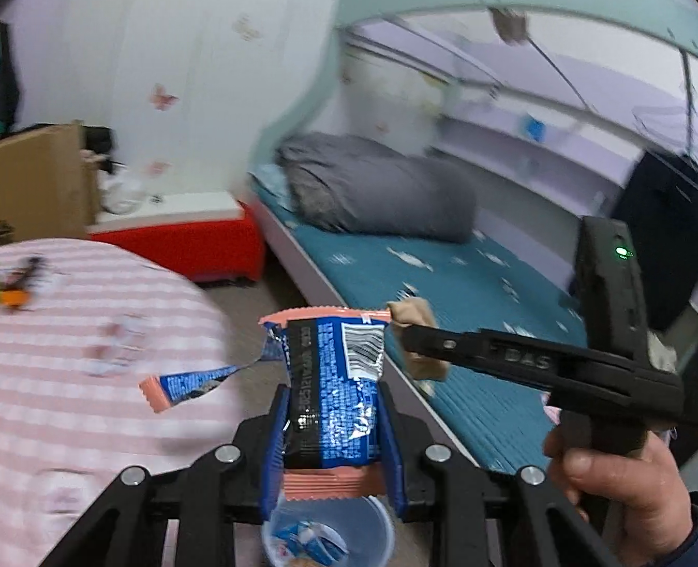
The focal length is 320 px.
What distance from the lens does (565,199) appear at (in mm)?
1256

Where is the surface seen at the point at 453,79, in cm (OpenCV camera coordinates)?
(69.8, -135.1, 170.5)

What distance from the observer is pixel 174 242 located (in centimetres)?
117.0

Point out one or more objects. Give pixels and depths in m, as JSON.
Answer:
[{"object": "wrapper", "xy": [335, 381], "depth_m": 0.106}, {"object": "plastic cup", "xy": [327, 552], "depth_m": 0.571}]

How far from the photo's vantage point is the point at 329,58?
1348mm

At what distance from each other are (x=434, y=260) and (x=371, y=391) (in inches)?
45.19

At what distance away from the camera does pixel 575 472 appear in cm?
11.0

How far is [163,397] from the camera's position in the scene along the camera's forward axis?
0.377ft

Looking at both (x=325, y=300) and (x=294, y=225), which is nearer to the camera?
(x=325, y=300)

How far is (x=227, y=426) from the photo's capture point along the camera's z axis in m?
0.160

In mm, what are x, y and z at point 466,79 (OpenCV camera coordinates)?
(767, -1329, 1647)

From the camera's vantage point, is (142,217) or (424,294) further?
(142,217)

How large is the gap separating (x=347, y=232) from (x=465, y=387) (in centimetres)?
74.2

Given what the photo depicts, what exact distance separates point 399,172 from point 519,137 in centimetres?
76.7

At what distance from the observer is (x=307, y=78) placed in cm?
136.9

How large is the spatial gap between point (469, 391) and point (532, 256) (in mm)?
1195

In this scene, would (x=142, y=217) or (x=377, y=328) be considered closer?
(x=377, y=328)

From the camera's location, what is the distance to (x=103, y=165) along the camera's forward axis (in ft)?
3.168
